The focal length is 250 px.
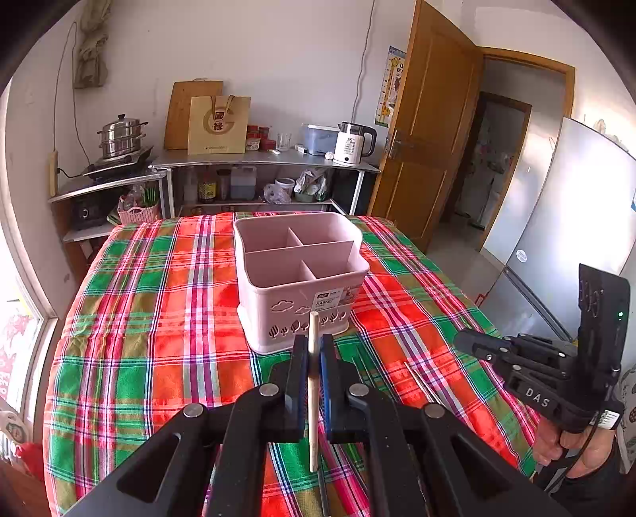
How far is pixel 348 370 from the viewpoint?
92 millimetres

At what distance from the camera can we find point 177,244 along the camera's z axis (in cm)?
44.3

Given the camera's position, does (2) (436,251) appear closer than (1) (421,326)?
No

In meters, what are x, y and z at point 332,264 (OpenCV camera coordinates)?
(0.022, -0.018, 0.316)

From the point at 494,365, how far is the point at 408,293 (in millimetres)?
307

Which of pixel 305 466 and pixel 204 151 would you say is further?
pixel 204 151

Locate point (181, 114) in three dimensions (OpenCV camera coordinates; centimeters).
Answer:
(-77.4, -94.8, 101.5)

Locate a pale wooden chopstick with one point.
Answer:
(313, 382)

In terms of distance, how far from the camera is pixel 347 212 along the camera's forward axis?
1.442 m

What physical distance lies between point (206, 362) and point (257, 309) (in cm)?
10.1

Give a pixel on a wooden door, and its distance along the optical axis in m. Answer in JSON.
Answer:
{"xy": [421, 131], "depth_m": 1.204}

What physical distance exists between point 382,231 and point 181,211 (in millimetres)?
1210

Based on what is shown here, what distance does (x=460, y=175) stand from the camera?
265.4cm

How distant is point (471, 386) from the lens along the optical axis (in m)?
0.291

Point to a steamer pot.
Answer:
[119,135]

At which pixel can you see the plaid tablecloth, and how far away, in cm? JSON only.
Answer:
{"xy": [159, 318], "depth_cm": 29.7}

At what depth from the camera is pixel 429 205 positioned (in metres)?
1.681

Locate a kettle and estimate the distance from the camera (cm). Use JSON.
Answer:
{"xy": [352, 143], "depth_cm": 111.7}

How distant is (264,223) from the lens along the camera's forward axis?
0.957ft

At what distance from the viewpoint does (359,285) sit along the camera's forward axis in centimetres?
30.1

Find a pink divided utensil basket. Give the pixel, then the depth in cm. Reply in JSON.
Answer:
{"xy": [298, 275], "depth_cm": 29.8}

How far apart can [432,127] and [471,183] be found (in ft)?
7.548

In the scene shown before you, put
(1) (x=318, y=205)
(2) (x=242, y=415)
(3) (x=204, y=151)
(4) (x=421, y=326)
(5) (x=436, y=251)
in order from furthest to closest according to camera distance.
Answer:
(5) (x=436, y=251) > (1) (x=318, y=205) > (3) (x=204, y=151) > (4) (x=421, y=326) > (2) (x=242, y=415)
